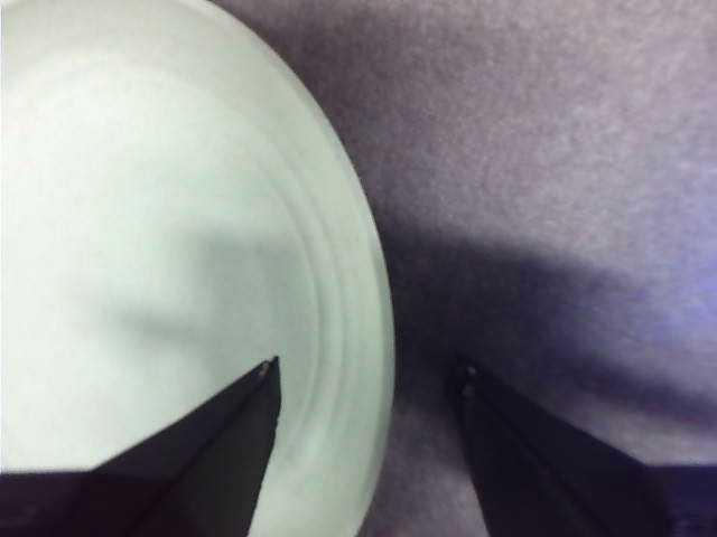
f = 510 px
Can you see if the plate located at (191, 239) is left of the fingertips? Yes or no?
yes
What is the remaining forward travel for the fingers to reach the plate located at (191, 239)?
Something like 3.5 centimetres.
